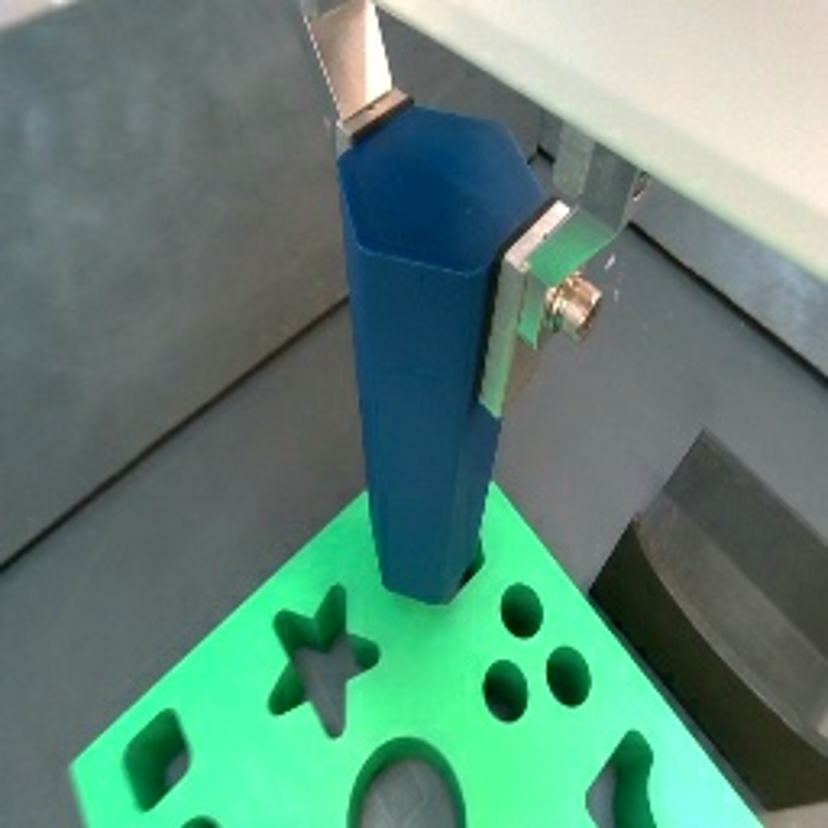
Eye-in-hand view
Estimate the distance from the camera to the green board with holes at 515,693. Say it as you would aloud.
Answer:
twenty-seven centimetres
